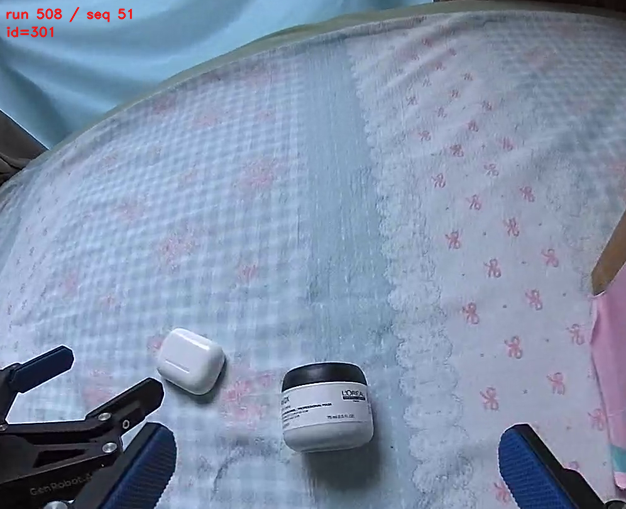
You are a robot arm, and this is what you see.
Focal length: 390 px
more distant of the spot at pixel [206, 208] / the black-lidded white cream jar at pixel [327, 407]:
The spot at pixel [206, 208].
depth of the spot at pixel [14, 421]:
32.5 cm.
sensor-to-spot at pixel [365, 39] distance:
46.3 cm.
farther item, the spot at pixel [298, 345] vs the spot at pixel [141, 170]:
The spot at pixel [141, 170].
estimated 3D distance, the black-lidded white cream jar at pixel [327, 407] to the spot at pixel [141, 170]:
40.5 cm.
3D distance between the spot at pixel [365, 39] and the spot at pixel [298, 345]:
41.4 cm.
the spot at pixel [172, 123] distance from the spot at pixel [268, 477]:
47.0 cm.
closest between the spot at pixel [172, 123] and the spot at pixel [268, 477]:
The spot at pixel [268, 477].
